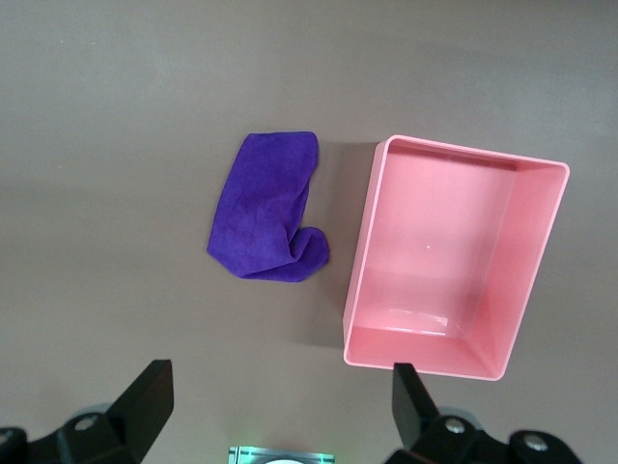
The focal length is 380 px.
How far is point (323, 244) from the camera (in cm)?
58.1
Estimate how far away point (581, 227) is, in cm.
59.5
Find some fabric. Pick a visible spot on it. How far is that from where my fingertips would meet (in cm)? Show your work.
Where the fingertips would meet: pixel (286, 369), depth ≈ 16.4 cm
Fabric: pixel (256, 241), depth ≈ 55.9 cm
Forward = object depth − fingertip depth = 55.9 − 16.4 = 39.5 cm
Right of the fingertips ≈ -7.1 cm
Down from the fingertips ≈ -4.8 cm
Straight-line distance = √(forward² + right² + down²) = √(39.5² + (-7.1)² + (-4.8)²) = 40.4 cm
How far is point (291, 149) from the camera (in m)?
0.547
